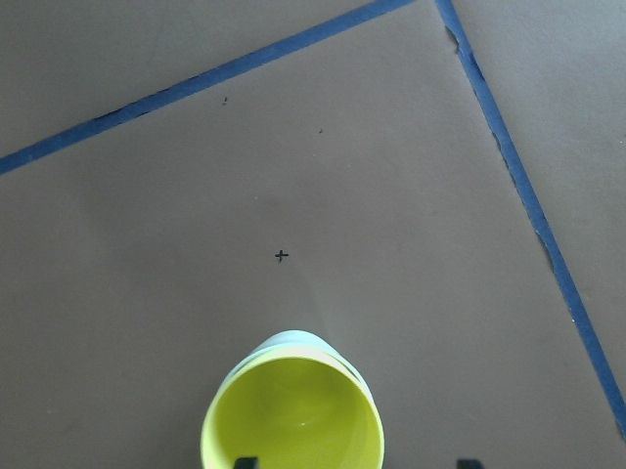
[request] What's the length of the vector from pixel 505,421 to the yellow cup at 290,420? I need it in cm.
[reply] 14 centimetres
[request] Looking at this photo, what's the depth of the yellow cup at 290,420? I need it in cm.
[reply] 27 centimetres
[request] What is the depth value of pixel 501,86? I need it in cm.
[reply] 30 centimetres
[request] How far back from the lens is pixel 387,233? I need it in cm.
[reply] 29 centimetres
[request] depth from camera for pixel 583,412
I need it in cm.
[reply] 30 centimetres
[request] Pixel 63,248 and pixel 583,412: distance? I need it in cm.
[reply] 35 centimetres
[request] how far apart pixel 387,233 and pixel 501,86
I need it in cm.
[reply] 12 centimetres
